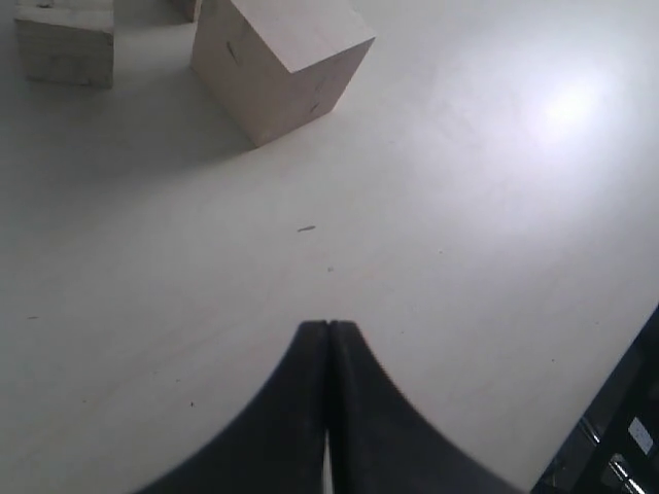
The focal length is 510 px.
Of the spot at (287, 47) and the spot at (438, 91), the spot at (438, 91) is lower.
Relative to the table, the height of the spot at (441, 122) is 0mm.
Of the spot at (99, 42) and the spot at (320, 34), the spot at (99, 42) is lower.
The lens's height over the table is 292mm.
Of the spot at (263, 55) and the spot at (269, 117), the spot at (269, 117) is lower.
